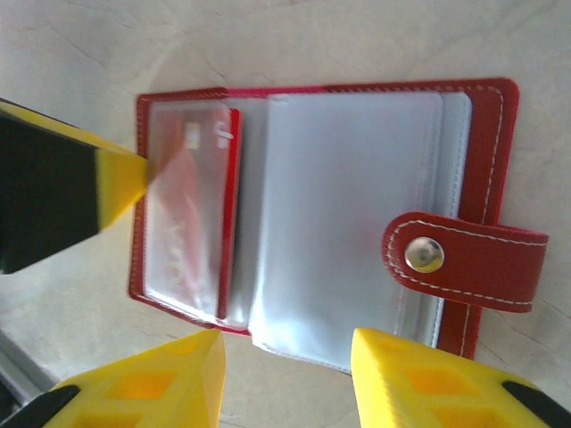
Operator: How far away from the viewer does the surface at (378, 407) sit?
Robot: 6.9 centimeters
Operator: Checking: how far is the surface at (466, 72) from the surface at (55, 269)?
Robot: 25.5 centimeters
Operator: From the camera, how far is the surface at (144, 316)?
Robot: 19.1 centimeters
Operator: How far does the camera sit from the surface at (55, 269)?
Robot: 23.2 centimeters
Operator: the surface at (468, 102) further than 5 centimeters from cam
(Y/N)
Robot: Y
